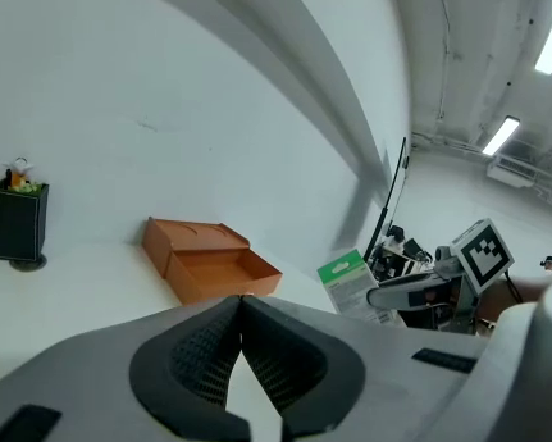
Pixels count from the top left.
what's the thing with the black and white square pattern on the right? It's a cube-like block with a fiducial-style marker on its face.
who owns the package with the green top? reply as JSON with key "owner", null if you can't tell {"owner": null}
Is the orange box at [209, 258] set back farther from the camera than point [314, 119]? No
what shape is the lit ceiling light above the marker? It's a long, narrow rectangle.
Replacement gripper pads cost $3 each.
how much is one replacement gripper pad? One replacement gripper pad costs $3.
